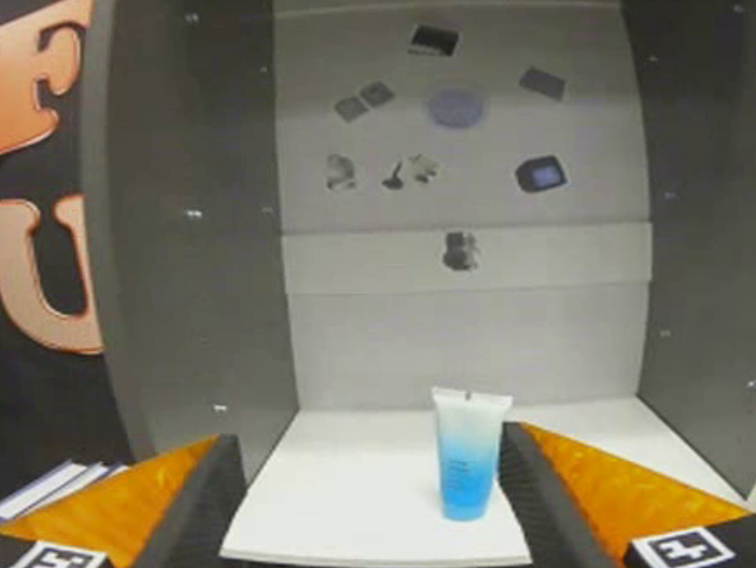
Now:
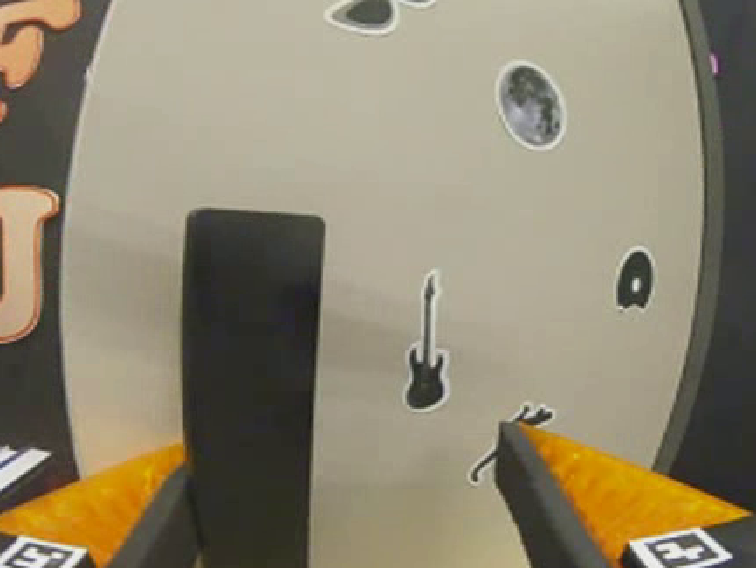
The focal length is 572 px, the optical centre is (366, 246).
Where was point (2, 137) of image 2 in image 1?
[55, 145]
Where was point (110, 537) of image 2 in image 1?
on the gripper
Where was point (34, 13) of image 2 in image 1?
[62, 15]
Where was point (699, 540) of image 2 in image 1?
on the gripper
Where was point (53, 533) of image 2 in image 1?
on the gripper
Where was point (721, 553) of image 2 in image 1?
on the gripper
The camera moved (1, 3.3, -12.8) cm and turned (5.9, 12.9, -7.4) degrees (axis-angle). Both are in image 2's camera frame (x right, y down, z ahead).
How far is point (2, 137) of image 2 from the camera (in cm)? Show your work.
Same point in image 1: (55, 145)
Lens distortion: too large to triangulate
Depth ≈ 74.3 cm
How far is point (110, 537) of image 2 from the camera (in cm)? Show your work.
Same point in image 1: it moves with the camera, so can't triangulate
Depth ≈ 9.1 cm
